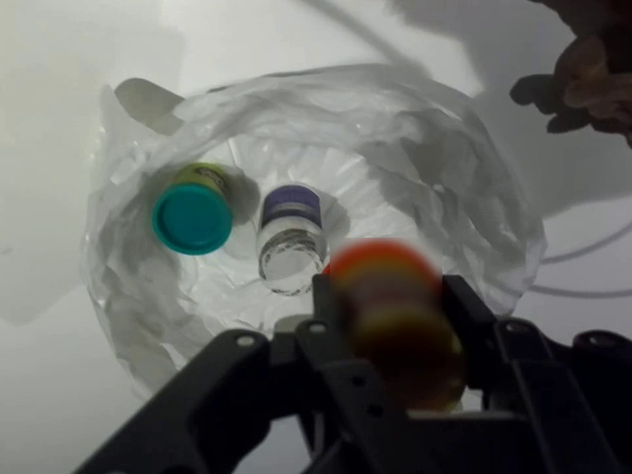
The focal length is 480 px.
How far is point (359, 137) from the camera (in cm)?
29.9
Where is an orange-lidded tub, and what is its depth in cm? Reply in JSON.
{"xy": [395, 329], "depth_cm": 13.3}
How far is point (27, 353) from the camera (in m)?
0.443
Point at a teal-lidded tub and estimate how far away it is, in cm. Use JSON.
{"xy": [193, 217], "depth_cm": 30.7}
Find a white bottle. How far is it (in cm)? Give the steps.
Location: (291, 237)
Edge pixels: (257, 242), (324, 238)
Size in pixels = √((324 − 257)² + (242 − 238)²) = 67 px
Actual size ≈ 4.2 cm
Depth = focal length × actual size / size in pixels = 480 × 4.2 / 67 = 30.1 cm
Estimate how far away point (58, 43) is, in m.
0.300
